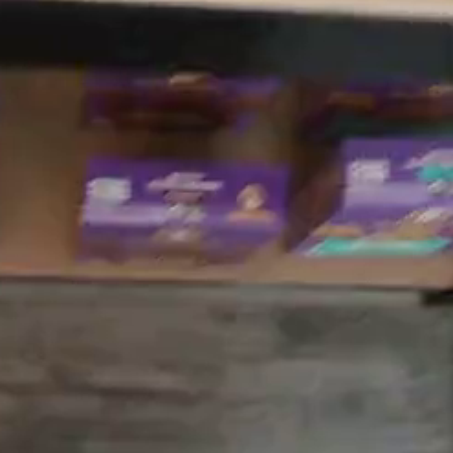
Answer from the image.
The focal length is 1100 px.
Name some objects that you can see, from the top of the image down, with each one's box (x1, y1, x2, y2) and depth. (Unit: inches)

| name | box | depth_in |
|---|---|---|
| purple box | [84, 72, 282, 132] | 34.6 |
| purple box | [79, 158, 286, 262] | 29.2 |

